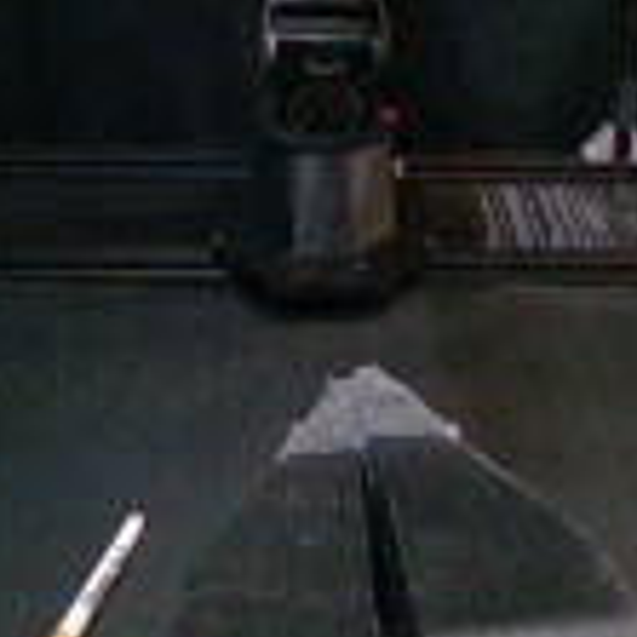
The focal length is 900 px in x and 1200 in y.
[request] Estimate the distance between the camera and the pen at (77,622). Answer in cm. Number only.
[reply] 51.6
[request] Tell me how far it is between the surface at (479,243) and the surface at (289,266). Answer in cm. Number only.
[reply] 19.3
[request] How far is the surface at (106,123) from me, looking through this camera? Answer in cm. Number only.
[reply] 97.9
[request] State how much farther from the camera the surface at (220,43) is than the surface at (289,266). Answer in cm. Number only.
[reply] 16.9
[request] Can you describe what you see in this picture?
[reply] My dark gripper fingers with pale tips point across a dark surface, with a white and orange pen-like object at the lower left and a black mechanical device mounted at a rail in the background.
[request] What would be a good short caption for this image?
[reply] Gripper over a dark tabletop with a pen-like object
